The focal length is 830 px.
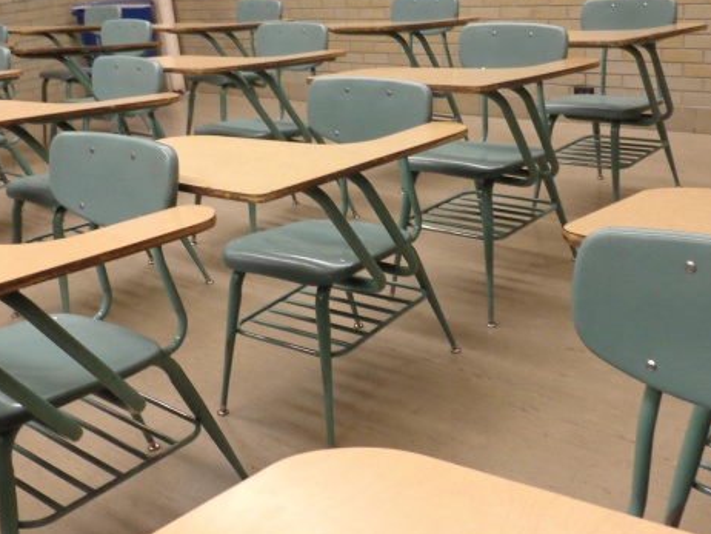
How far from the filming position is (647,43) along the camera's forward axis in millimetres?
3346

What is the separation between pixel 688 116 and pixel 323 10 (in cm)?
283

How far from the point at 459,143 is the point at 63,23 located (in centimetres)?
531

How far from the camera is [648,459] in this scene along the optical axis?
116cm

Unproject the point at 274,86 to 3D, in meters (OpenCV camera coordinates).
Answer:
(-0.33, -0.74, 3.37)

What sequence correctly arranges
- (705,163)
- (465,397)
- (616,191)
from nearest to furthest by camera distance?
(465,397) < (616,191) < (705,163)

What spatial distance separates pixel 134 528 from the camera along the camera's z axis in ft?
6.10

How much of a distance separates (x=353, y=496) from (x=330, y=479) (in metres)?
0.03

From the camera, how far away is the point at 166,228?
4.71ft

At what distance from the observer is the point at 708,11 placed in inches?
173

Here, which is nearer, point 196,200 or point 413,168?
point 413,168

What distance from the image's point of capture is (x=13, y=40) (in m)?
6.99

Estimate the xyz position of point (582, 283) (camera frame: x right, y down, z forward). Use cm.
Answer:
(28, 2, 103)

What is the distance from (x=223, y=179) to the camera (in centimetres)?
180

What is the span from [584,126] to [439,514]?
15.2 ft

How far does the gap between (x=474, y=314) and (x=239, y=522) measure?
2121 mm

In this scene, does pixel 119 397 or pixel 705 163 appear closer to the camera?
pixel 119 397

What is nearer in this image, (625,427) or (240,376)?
(625,427)

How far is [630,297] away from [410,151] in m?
0.99

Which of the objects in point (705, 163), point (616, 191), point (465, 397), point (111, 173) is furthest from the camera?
point (705, 163)

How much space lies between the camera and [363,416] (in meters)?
2.22

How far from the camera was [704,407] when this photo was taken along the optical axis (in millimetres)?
1032

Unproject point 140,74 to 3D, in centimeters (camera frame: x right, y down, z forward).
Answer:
(-89, -80, 339)
